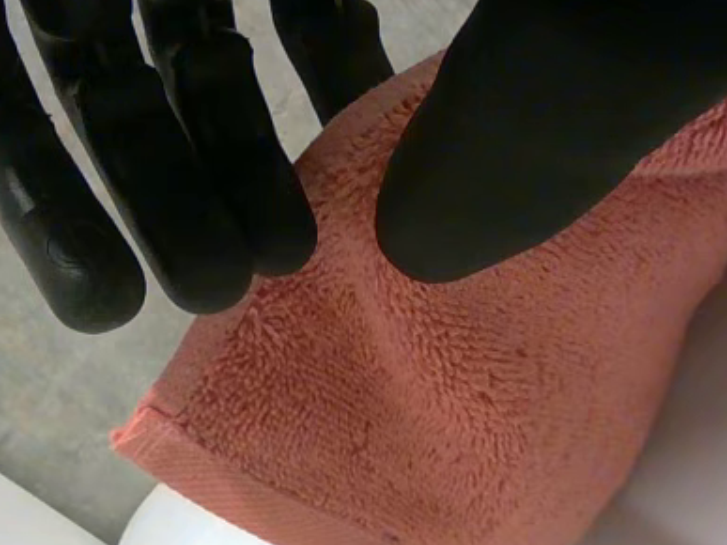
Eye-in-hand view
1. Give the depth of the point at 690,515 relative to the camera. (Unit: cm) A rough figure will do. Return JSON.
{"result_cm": 25}
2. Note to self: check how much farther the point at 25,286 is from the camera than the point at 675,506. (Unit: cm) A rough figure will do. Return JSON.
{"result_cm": 36}
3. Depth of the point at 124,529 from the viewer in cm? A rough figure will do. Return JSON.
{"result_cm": 67}
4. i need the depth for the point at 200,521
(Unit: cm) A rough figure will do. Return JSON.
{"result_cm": 54}
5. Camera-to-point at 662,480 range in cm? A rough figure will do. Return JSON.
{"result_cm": 26}
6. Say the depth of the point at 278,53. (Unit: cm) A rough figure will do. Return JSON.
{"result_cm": 65}
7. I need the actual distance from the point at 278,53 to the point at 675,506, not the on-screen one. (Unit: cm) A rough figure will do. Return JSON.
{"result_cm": 51}
